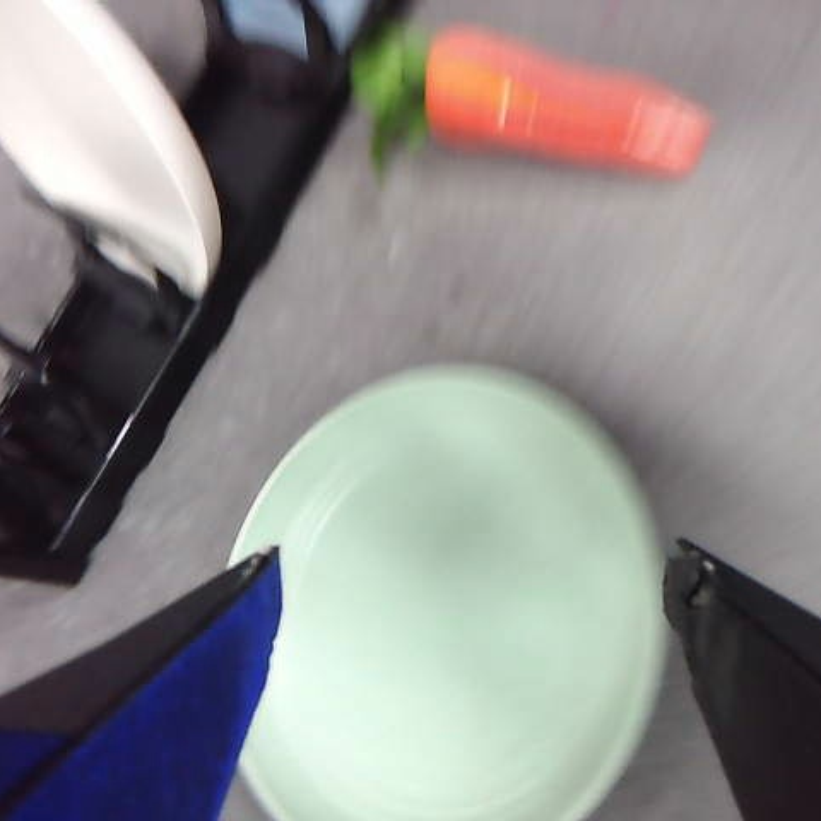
If this image were projected onto a see-through screen, is the black plate rack at (24, 508) on the left or right for viewers behind the screen? right
Where should a robot be, right or left of the black plate rack at (24, 508), to push it away from the side edge of the picture it's nearest? left
